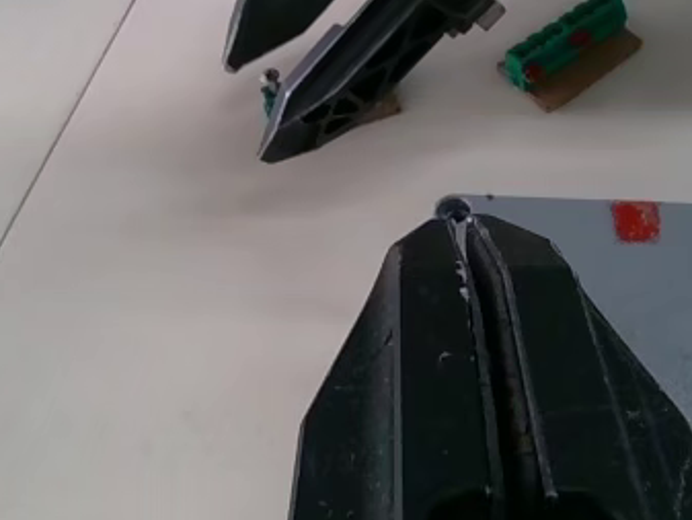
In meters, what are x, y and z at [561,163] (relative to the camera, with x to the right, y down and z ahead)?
(0.068, -0.031, 0.250)

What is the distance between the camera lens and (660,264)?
0.156m

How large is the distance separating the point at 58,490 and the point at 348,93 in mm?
144

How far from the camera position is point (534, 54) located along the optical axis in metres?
0.253

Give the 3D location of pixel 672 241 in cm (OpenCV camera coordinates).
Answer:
(6.5, -0.4, 15.8)

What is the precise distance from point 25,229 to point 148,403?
0.096m

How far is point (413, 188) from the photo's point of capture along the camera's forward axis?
0.257 m

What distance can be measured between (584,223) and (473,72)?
0.425 feet

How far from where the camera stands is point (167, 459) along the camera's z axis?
229 millimetres

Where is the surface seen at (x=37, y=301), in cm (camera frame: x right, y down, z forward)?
(-10.2, 1.3, 27.4)

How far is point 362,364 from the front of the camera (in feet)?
0.231

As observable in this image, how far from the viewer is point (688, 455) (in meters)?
0.063

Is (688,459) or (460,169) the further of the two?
(460,169)

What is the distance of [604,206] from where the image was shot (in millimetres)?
164

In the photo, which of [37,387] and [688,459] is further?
[37,387]

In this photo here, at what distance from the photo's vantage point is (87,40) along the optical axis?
34.9cm

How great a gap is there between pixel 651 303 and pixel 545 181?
101 mm

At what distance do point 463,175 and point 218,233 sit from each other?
82 mm

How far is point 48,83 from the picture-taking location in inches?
13.35

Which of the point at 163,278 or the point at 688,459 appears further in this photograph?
the point at 163,278

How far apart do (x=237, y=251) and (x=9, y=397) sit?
0.082 metres
